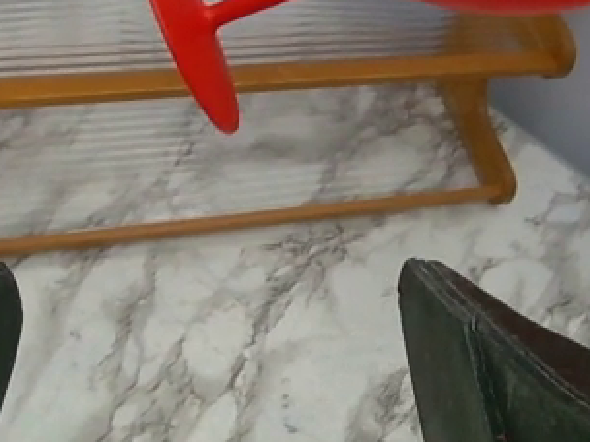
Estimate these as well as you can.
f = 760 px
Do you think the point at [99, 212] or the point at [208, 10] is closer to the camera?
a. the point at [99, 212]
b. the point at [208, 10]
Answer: b
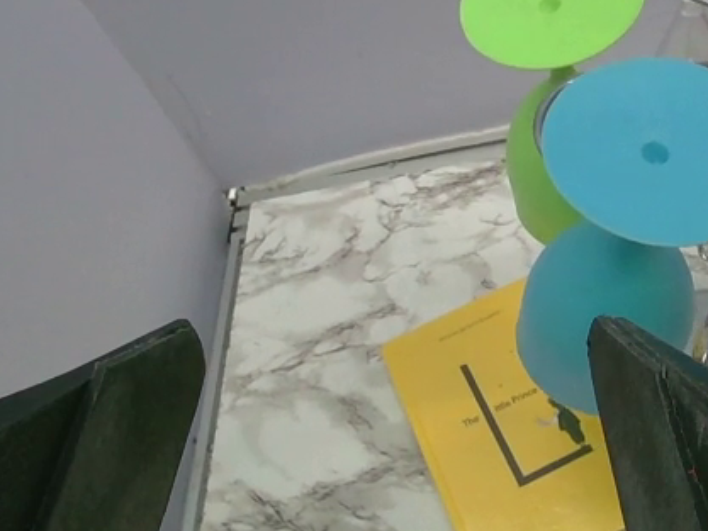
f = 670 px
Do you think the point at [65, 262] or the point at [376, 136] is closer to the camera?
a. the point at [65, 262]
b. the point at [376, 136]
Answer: a
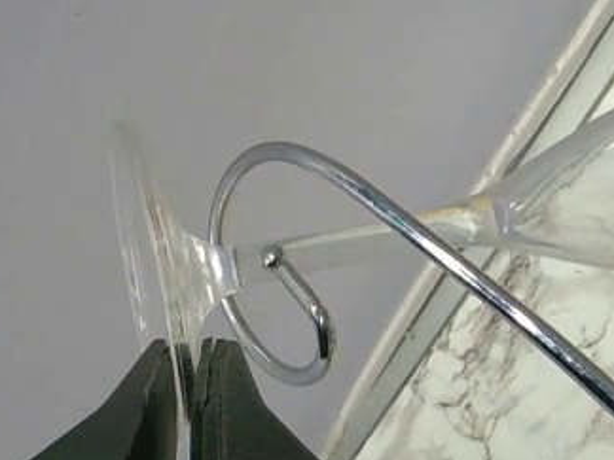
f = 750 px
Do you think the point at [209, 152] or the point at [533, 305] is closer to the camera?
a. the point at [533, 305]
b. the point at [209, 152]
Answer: b
